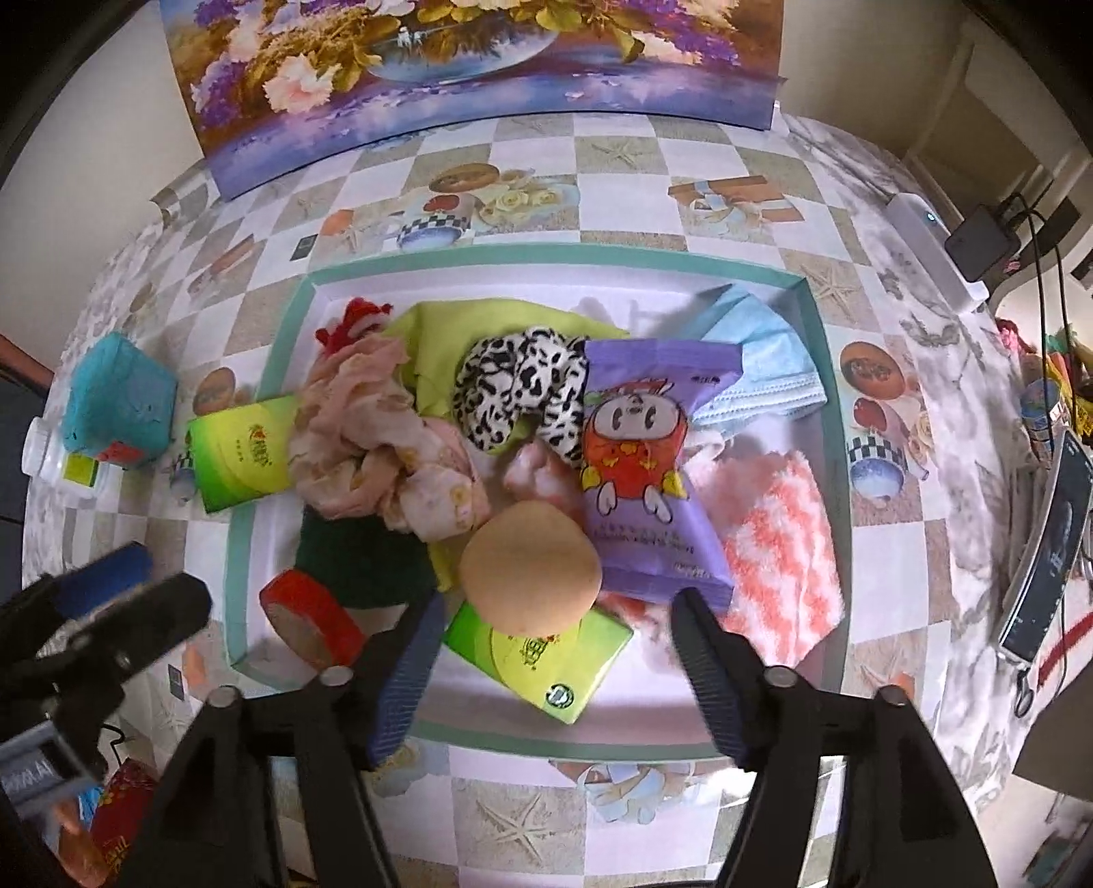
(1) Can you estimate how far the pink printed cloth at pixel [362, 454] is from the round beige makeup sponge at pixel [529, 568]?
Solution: 7.5 centimeters.
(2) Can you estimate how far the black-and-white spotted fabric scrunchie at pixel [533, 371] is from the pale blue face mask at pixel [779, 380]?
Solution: 11.6 centimeters.
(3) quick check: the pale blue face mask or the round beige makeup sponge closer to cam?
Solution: The round beige makeup sponge.
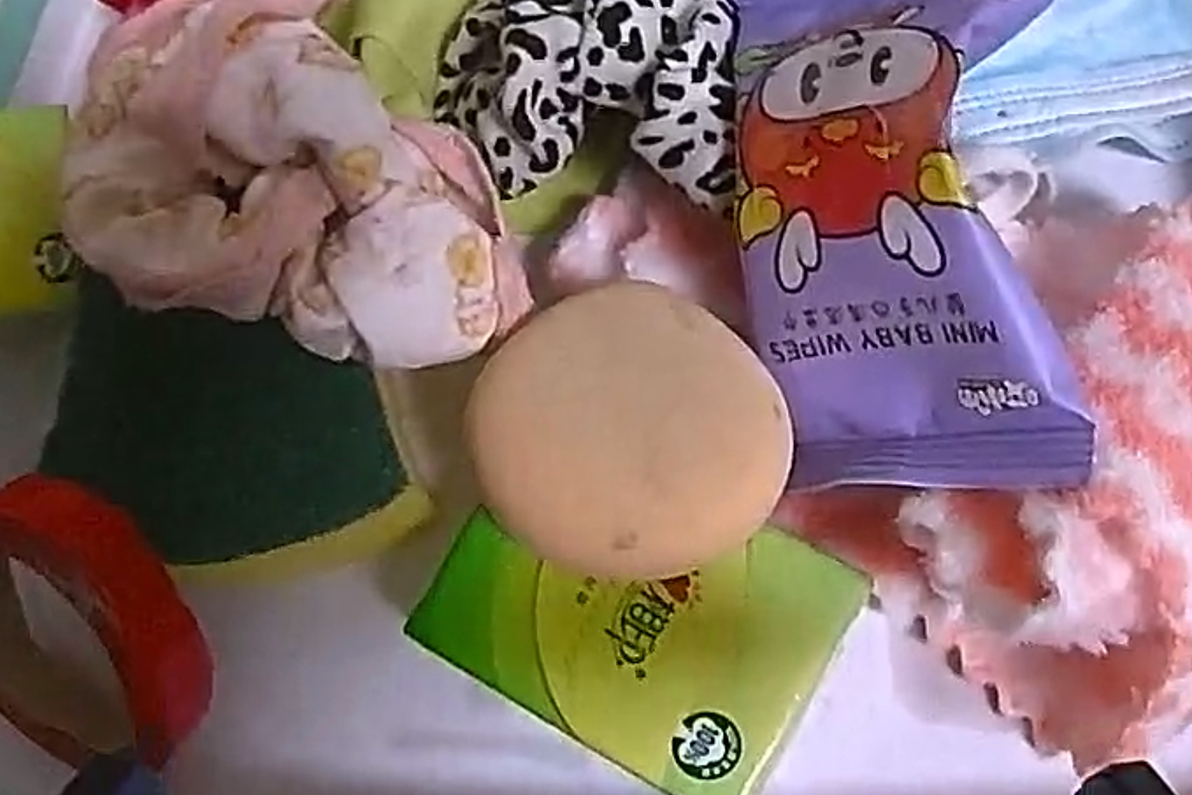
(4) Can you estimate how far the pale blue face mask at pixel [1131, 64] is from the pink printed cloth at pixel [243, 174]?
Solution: 18.0 centimeters.
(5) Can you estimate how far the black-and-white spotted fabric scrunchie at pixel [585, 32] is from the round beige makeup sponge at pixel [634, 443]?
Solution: 7.4 centimeters.
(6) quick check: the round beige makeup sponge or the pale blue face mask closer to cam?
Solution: The round beige makeup sponge.
